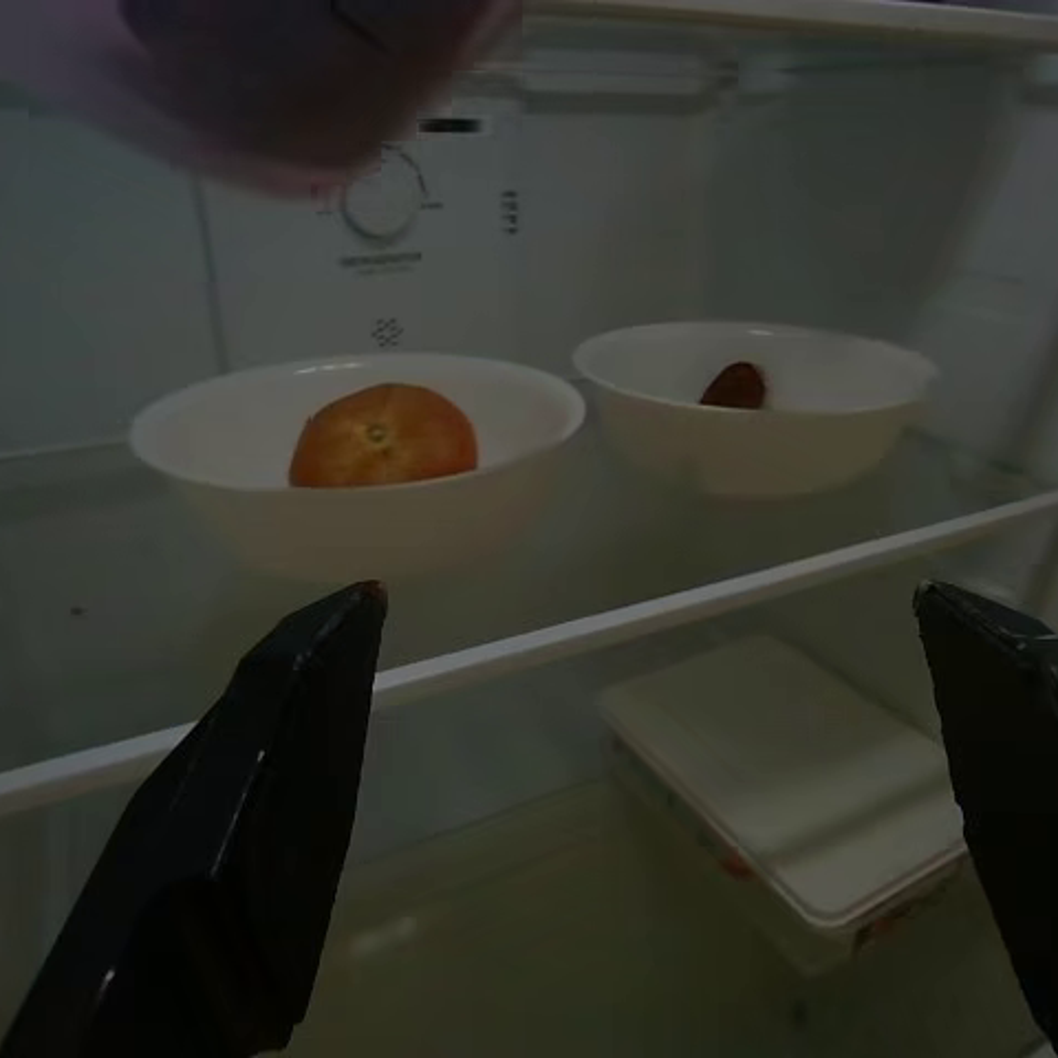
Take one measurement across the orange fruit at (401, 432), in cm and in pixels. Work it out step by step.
True span: about 5.5 cm
Endpoints: (299, 442), (472, 426)
Span in pixels = sqrt((472 - 299)^2 + (442 - 426)^2) = 174 px
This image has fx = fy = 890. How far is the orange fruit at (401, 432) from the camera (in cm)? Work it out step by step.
Distance from the camera = focal length * true span / span in pixels = 890 * 5.5 / 174 = 28.1 cm
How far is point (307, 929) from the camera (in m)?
0.077
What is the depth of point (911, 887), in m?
0.420
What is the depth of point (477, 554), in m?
0.294
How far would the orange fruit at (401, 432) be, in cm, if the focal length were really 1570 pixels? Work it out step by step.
Distance from the camera = focal length * true span / span in pixels = 1570 * 5.5 / 174 = 49.6 cm
